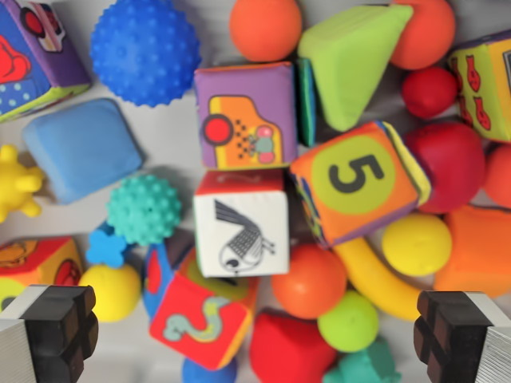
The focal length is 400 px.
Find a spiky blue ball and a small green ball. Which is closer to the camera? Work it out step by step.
Spiky blue ball: pixel (145, 51), depth ≈ 29.4 cm
Small green ball: pixel (348, 321), depth ≈ 38.8 cm
Depths: 29.4 < 38.8
Answer: spiky blue ball
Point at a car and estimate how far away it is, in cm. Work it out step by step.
Position in the image: (246, 114)
Edges: (203, 133), (279, 130)
Span in pixels = sqrt((279 - 203)^2 + (133 - 130)^2) = 76 px
Physical span ≈ 5.9 cm
Depth = focal length * physical span / span in pixels = 400 * 5.9 / 76 = 31.1 cm
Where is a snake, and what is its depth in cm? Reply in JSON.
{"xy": [210, 325], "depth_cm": 36.5}
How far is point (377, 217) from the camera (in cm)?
30.9
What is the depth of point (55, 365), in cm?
9.5
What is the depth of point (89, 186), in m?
0.364
